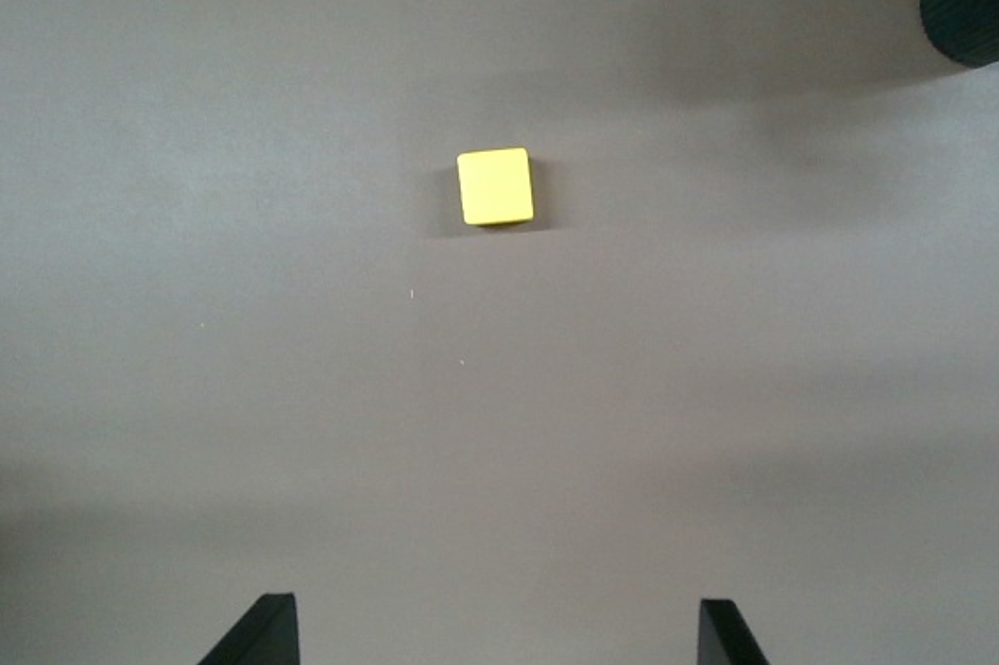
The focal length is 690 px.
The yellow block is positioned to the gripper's left.
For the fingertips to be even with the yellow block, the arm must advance 34.4 centimeters.
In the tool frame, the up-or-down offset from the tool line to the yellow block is 14.8 centimeters up.
